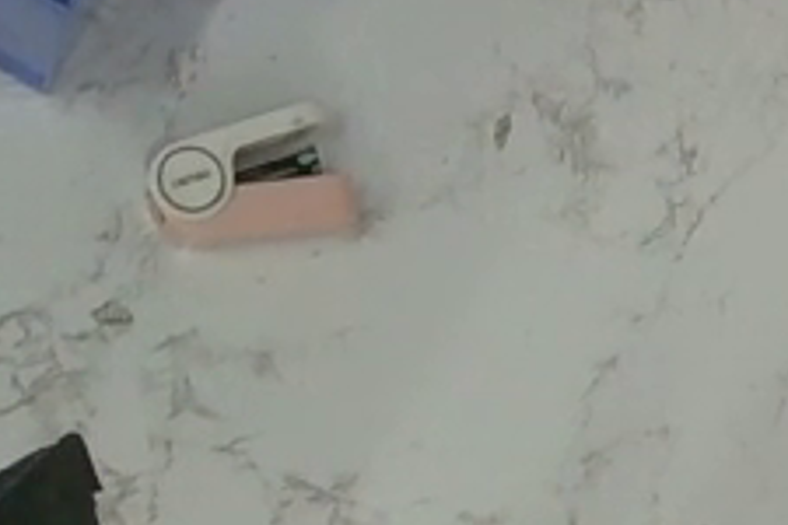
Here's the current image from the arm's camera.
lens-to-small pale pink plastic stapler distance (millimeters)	430
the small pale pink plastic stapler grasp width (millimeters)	37
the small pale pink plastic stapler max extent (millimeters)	57
